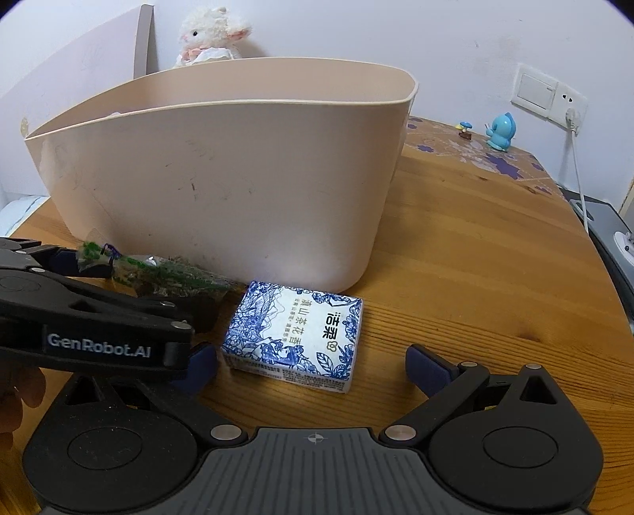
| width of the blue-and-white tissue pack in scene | 6 centimeters |
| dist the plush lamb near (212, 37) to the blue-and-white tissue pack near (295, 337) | 51 centimeters |
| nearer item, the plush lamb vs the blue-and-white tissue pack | the blue-and-white tissue pack |
